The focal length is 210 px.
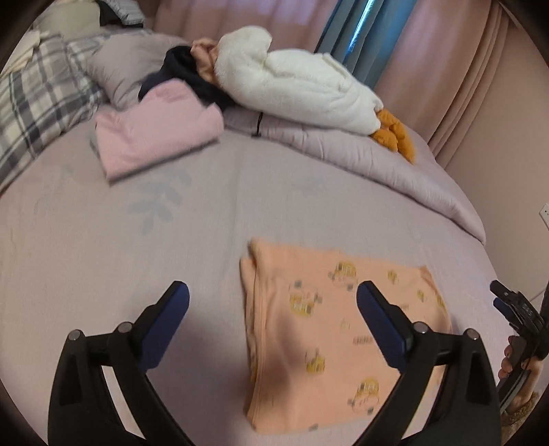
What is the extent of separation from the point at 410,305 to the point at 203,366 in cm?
31.5

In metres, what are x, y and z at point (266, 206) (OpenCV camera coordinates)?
(-0.014, -0.029, 0.338)

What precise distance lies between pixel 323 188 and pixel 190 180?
26.5 cm

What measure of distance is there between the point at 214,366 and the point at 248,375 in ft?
0.114

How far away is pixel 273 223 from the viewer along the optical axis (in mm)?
319

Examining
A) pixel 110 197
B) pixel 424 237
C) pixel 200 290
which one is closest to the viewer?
pixel 200 290

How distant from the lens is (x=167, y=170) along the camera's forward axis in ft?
1.058

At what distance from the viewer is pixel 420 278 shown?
1.062 ft

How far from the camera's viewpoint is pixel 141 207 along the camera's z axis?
25.7 cm

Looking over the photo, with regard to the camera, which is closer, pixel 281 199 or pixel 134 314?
pixel 134 314

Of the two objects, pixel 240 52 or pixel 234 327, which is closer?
pixel 234 327

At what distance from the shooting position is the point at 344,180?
487 mm

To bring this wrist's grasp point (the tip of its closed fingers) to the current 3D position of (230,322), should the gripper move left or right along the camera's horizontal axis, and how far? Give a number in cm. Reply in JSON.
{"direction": "left", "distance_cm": 4.7}

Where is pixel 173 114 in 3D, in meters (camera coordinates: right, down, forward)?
(-0.199, -0.216, 0.336)

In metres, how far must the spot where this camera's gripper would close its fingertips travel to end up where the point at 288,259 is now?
0.150

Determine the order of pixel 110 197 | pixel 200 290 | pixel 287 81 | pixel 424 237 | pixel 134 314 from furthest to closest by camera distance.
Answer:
pixel 424 237 > pixel 287 81 > pixel 110 197 > pixel 200 290 > pixel 134 314

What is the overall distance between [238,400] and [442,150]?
183.8 centimetres

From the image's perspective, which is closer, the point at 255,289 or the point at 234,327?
the point at 234,327

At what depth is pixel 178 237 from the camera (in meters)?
0.249

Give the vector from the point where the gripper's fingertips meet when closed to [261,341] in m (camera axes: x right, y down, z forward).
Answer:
(-0.014, 0.086, 0.063)

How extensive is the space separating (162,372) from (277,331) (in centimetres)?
12.9

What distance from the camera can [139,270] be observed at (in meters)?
0.201

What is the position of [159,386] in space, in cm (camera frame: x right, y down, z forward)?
(-10.8, 15.1, 12.9)

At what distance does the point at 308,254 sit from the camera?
0.294 meters

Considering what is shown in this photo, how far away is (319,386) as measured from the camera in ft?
0.566

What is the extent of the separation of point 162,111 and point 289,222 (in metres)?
0.329

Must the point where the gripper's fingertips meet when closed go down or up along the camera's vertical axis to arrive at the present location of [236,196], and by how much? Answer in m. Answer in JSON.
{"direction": "up", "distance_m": 0.079}
